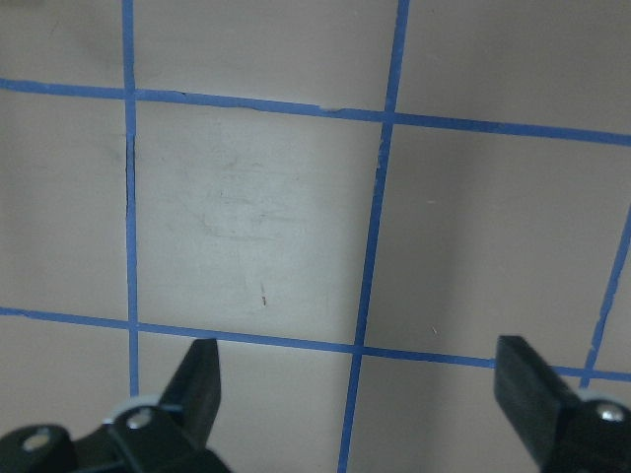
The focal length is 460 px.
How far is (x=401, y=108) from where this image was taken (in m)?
0.416

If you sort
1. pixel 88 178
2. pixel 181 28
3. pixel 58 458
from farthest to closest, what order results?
pixel 88 178, pixel 181 28, pixel 58 458

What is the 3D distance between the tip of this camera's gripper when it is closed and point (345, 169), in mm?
291

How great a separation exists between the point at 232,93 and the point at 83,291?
0.847ft

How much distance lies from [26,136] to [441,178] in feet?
1.297

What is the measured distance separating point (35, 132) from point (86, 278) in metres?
0.150

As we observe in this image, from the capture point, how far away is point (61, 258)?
47.0 centimetres

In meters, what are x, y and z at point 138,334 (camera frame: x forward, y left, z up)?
(0.490, 0.197, -0.106)

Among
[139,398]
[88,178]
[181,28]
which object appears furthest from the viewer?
[139,398]

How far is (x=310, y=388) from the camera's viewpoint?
1.634 ft

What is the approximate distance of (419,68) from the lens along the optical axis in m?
0.406

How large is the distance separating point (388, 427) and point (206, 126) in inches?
14.53

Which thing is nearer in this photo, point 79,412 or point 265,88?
point 265,88

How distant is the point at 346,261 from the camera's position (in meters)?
0.457

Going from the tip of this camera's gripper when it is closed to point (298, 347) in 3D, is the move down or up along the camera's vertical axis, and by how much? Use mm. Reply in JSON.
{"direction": "down", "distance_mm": 80}

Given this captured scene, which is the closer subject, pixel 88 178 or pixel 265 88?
pixel 265 88

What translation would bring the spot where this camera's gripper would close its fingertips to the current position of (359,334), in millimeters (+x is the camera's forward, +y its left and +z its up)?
(319, -26, -65)

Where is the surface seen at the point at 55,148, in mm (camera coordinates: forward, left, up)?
(440, 256, 83)

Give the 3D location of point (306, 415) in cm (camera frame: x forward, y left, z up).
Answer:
(50.7, 1.9, -19.9)

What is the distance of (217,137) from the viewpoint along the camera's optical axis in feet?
1.412

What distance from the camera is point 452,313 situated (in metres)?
0.467

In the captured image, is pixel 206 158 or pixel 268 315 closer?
pixel 206 158

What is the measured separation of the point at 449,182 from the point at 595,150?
0.435 feet

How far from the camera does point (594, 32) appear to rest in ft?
1.282

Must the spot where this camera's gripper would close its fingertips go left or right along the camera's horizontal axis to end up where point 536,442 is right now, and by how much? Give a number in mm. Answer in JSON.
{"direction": "right", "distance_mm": 42}

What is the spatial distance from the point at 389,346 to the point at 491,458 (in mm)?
180

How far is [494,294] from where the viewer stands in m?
0.459
